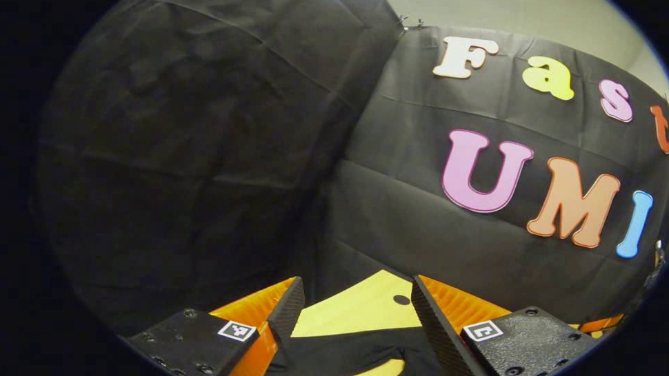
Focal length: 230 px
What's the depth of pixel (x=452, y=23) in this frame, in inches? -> ~31.6 in
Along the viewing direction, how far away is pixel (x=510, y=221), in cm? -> ~52.8 cm
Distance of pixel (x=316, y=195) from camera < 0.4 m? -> No
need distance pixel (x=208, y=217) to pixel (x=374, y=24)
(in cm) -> ~110.2 cm
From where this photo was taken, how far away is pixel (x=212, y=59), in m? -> ~0.325 m
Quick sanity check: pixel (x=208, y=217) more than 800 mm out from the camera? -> No
